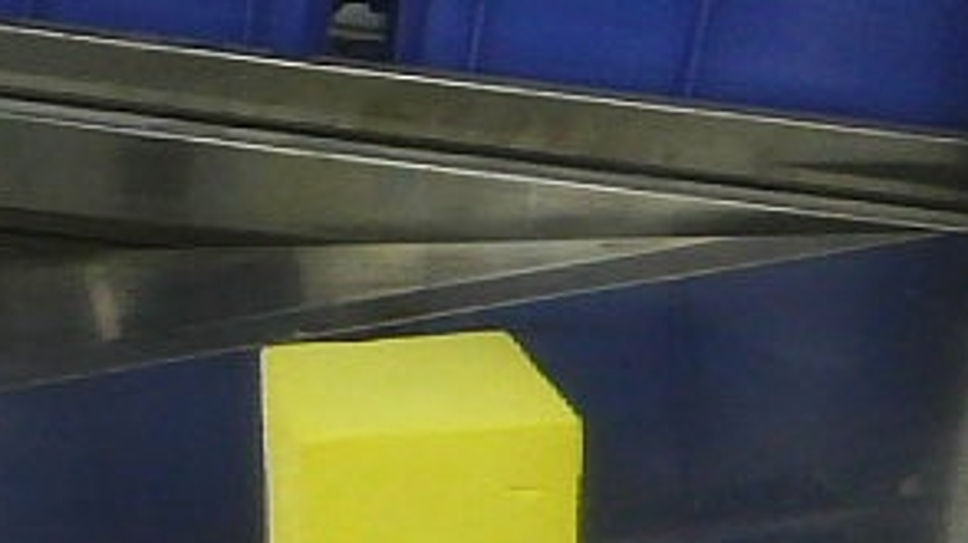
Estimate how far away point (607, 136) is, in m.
0.717
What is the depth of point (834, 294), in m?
0.775
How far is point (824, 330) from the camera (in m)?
0.780
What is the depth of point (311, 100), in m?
0.707
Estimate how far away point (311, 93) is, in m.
0.707
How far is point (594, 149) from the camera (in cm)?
71.6
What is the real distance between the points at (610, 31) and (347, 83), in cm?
12.7
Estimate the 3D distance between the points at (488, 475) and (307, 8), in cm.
48.3
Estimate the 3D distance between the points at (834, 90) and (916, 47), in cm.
4.0
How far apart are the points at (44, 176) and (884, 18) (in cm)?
38.3
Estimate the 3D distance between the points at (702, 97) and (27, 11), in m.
0.311
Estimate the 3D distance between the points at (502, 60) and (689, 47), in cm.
8.5
